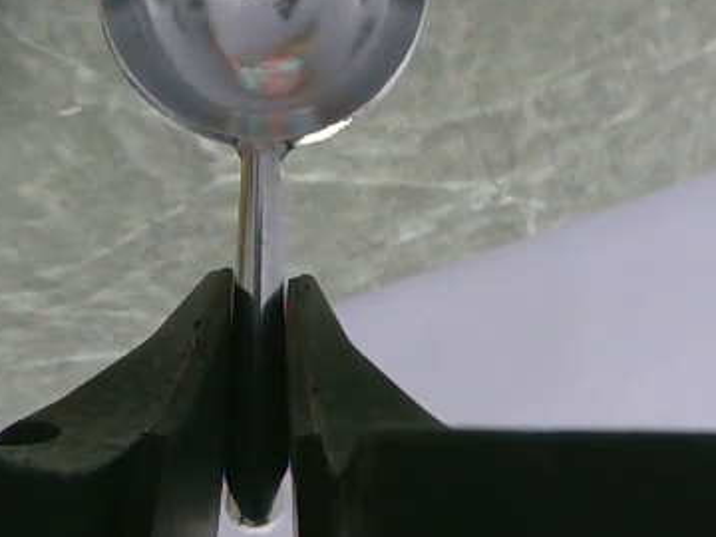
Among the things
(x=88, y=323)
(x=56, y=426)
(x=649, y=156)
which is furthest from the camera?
(x=649, y=156)

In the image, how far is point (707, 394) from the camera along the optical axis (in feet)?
1.690

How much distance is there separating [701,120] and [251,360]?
416mm

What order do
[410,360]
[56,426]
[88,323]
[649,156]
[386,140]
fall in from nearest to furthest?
[56,426], [386,140], [88,323], [649,156], [410,360]

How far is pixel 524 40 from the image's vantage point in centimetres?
34.2

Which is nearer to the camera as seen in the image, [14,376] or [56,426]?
[56,426]

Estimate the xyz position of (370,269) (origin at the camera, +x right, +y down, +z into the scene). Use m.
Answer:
(0.007, 0.000, 0.495)

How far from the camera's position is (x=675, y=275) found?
0.547 m

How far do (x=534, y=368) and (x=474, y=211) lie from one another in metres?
0.127

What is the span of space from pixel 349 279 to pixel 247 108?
372mm

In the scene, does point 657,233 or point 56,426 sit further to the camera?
point 657,233

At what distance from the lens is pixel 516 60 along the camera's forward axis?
0.353 metres

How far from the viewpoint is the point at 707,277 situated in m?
0.544

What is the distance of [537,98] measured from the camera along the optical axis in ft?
1.268

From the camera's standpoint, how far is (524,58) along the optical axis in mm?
354

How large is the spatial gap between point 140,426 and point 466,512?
0.050m

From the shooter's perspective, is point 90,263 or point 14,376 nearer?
point 90,263

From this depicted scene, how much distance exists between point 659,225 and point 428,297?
0.551ft

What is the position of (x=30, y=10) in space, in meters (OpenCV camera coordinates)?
(-0.107, -0.084, 0.241)

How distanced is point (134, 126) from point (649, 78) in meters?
0.259

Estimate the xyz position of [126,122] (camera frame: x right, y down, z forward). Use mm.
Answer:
(-93, -59, 304)

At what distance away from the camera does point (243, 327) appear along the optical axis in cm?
12.0

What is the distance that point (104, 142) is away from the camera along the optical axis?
1.016ft
